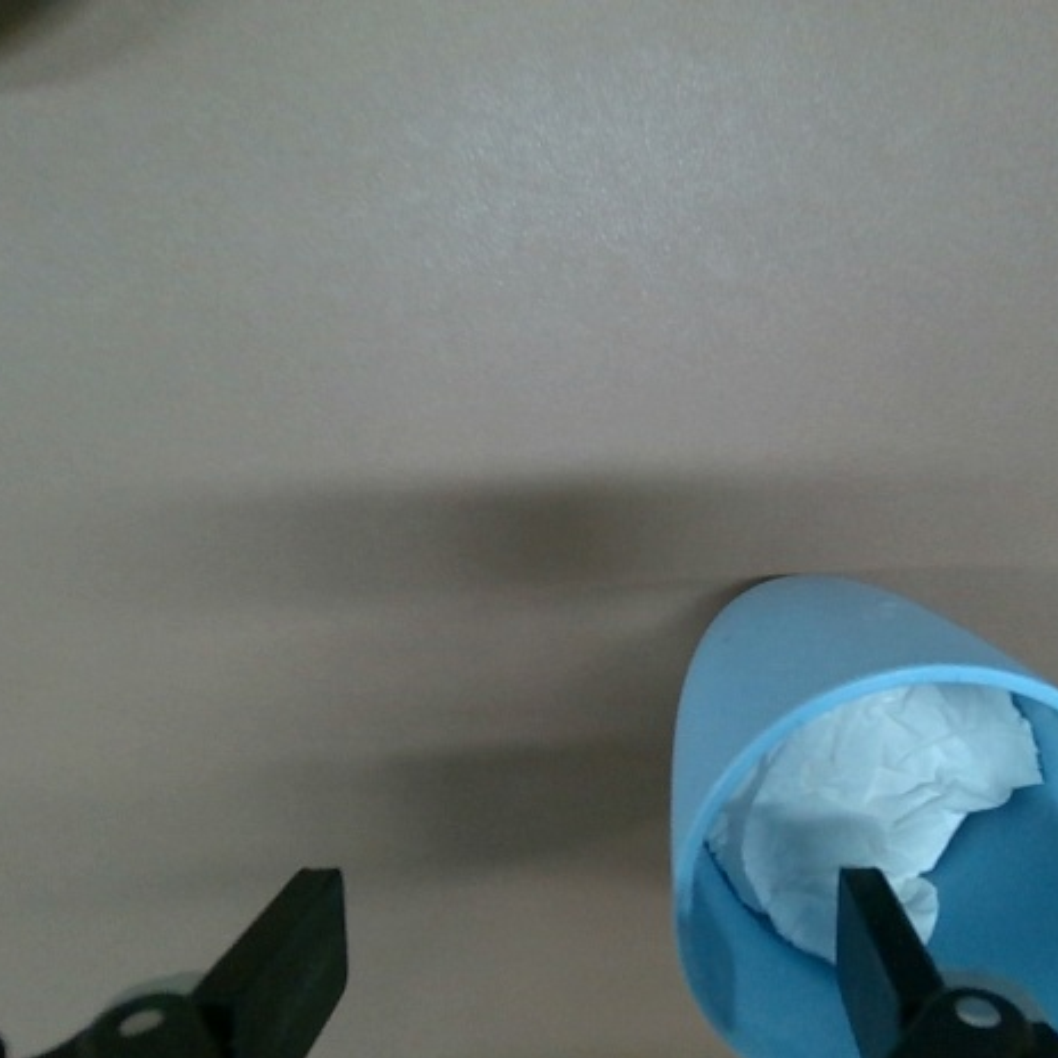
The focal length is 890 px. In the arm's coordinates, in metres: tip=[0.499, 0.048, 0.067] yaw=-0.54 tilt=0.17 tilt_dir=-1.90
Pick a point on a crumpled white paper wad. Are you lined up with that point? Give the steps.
Crumpled white paper wad: at (879, 787)
Where the gripper would land: (599, 718)
Error right in the picture: about 0.060 m
Error up in the picture: about 0.008 m (measured parallel to the ground, though from here the point appears below the landing spot)
Picture right, in the arm's axes = (cos(yaw), sin(yaw)) = (cos(-0.54), sin(-0.54)) = (0.858, -0.514)
Picture up, in the arm's axes = (-sin(yaw), cos(yaw)) = (0.514, 0.858)
Move = error right * picture right + error up * picture up = 0.060 * (0.858, -0.514) + 0.008 * (0.514, 0.858) = (0.056, -0.024) m
Goal = tip + move = (0.499, 0.048) + (0.056, -0.024) = (0.555, 0.024) m
Length of the move = sqrt(0.056^2 + (-0.024)^2) = 0.061 m
Lined up (within 0.02 m)? 0.061 >= 0.02, so no
